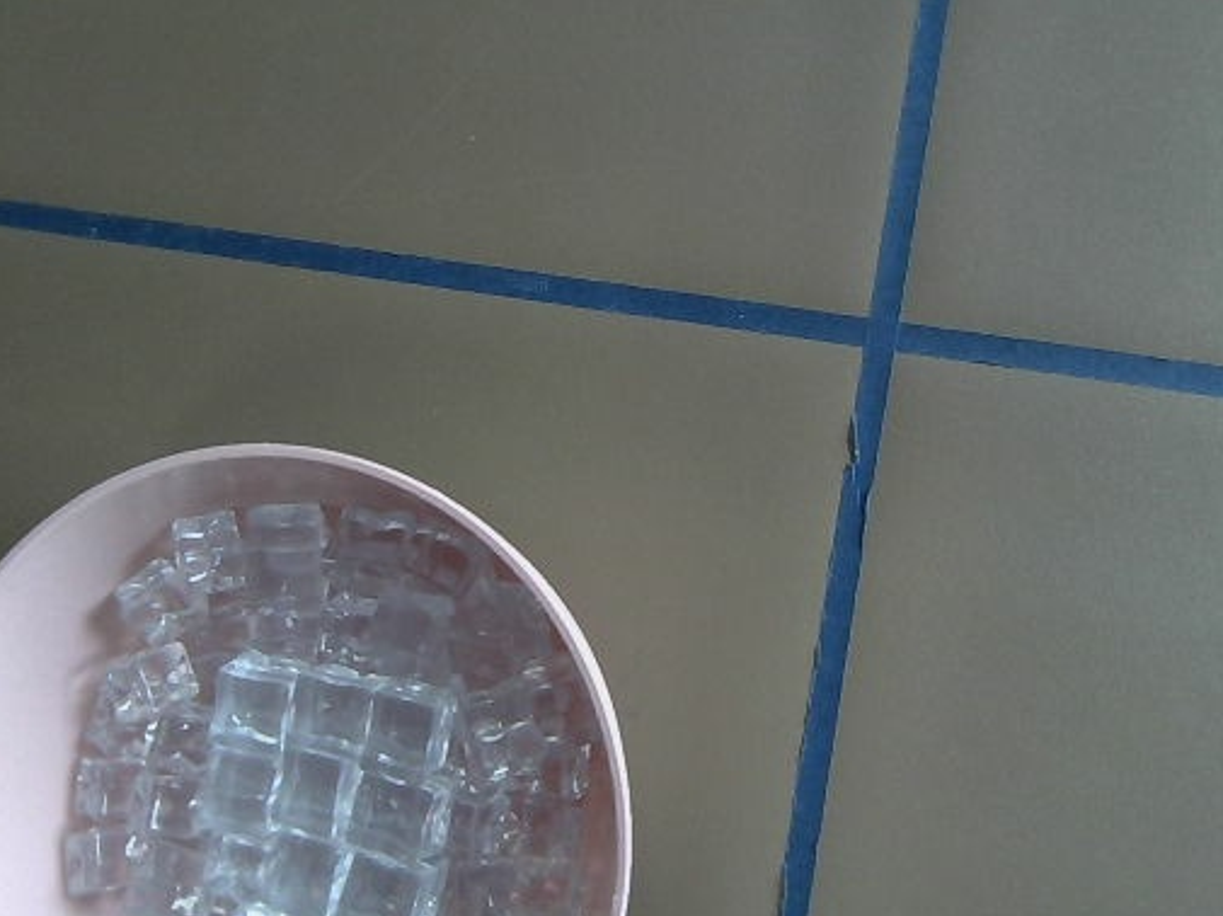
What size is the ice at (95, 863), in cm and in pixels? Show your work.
Real size ≈ 2.0 cm
Edge pixels: (95, 827), (95, 892)
Size in the image = 892 - 827 = 65 px
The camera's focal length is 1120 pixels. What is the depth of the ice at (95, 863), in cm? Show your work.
Distance = focal length * real size / size in the image = 1120 * 2.0 / 65 = 34.5 cm
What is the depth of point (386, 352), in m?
0.398
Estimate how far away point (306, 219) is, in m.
0.404
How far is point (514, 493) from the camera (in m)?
0.390
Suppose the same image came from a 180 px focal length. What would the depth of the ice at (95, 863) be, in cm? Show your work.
Distance = focal length * real size / size in the image = 180 * 2.0 / 65 = 5.5 cm
